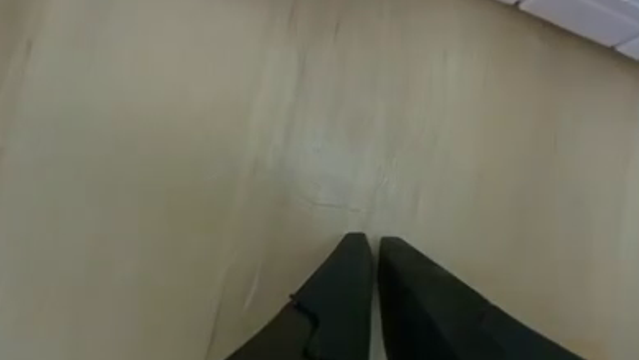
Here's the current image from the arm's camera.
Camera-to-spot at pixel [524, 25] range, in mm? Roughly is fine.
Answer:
Around 122 millimetres.
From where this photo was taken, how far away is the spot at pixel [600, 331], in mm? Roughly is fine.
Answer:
The spot at pixel [600, 331] sits about 119 millimetres away.
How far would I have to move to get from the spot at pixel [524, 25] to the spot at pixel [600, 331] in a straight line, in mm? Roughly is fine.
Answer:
Straight line: 72 millimetres.
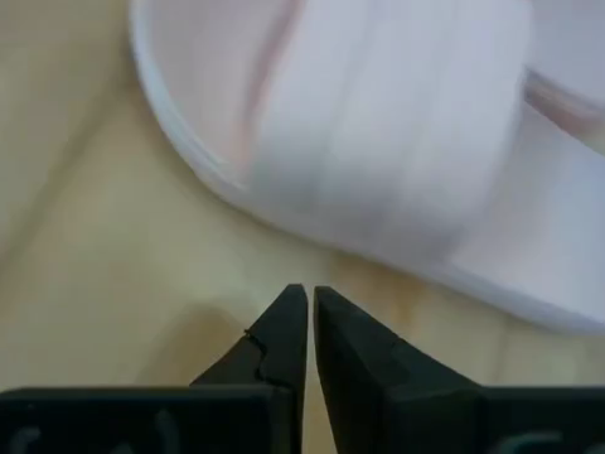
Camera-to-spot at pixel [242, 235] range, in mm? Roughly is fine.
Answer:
Around 154 millimetres.
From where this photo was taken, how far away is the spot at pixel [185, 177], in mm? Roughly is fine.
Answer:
The spot at pixel [185, 177] sits about 151 millimetres away.
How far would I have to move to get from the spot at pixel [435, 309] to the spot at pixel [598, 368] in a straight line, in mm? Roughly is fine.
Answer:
Straight line: 95 millimetres.
